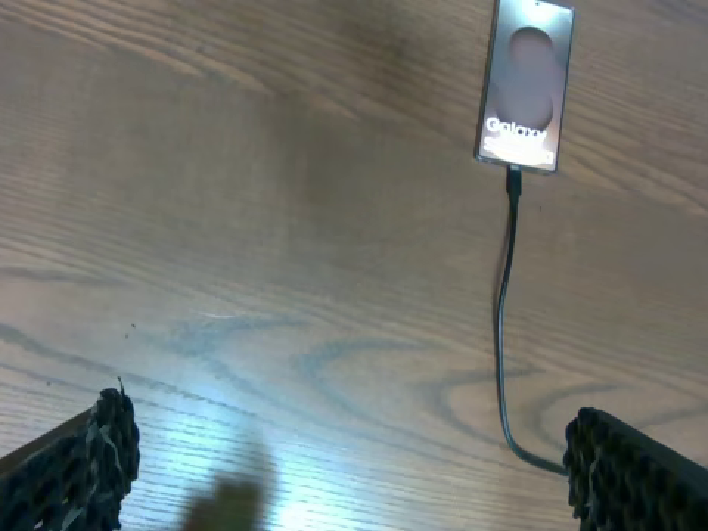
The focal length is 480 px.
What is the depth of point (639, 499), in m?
0.080
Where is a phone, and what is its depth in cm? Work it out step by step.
Location: (531, 34)
Edges: (485, 79), (565, 89)
Size in pixels = sqrt((565 - 485)^2 + (89 - 79)^2) = 81 px
Actual size: about 7.6 cm
Distance = focal length * actual size / size in pixels = 480 * 7.6 / 81 = 45.0 cm
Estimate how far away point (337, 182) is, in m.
0.410
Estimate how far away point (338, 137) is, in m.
0.413
